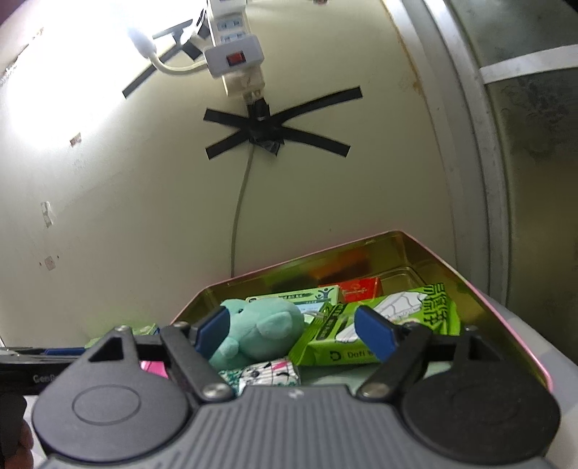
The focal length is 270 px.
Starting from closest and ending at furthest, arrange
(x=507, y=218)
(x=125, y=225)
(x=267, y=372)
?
(x=267, y=372)
(x=507, y=218)
(x=125, y=225)

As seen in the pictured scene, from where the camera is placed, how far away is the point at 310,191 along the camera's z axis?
13.34 inches

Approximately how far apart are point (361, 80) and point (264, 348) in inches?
12.95

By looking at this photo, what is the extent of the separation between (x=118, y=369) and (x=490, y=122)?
38.2 cm

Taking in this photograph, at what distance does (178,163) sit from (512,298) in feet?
1.733

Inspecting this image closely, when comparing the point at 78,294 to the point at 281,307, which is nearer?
the point at 281,307

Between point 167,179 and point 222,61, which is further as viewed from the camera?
point 167,179

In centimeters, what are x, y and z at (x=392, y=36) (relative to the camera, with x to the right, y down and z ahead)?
(13.5, -30.2, 25.5)

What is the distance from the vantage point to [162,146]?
31.0 centimetres

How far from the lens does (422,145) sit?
0.315 metres

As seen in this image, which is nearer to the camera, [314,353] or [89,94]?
[314,353]

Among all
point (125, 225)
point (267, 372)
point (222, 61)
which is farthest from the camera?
point (125, 225)

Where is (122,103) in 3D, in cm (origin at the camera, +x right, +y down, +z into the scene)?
(-24.4, -22.3, 28.3)

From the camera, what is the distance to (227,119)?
0.986 ft

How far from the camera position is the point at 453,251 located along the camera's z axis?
1.223 feet

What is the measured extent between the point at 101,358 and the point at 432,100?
403mm

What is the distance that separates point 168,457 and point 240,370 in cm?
16.4

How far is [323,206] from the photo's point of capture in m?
0.346

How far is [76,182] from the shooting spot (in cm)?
31.6

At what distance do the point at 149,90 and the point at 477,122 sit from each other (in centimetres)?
43.5

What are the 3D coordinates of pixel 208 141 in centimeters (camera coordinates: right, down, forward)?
(-10.7, -15.0, 31.2)

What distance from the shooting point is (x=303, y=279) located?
1.135ft

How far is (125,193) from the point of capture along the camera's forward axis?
32.8cm
